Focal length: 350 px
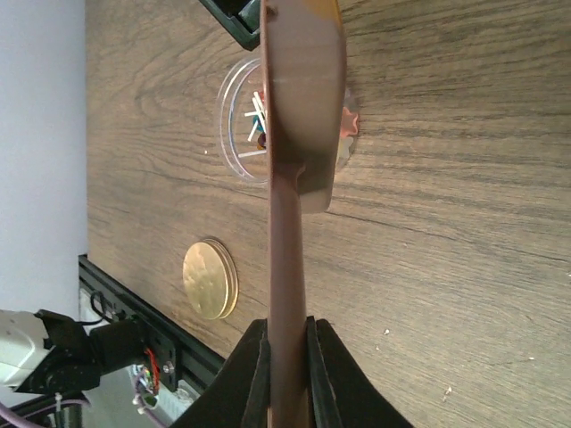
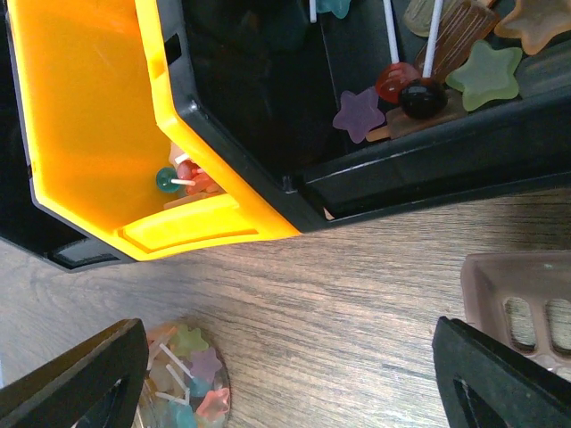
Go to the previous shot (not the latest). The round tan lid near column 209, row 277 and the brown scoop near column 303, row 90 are 29 centimetres apart.
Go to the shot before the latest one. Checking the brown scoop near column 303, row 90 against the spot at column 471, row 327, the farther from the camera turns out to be the spot at column 471, row 327.
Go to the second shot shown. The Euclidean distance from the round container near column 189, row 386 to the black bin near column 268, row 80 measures 19 centimetres.
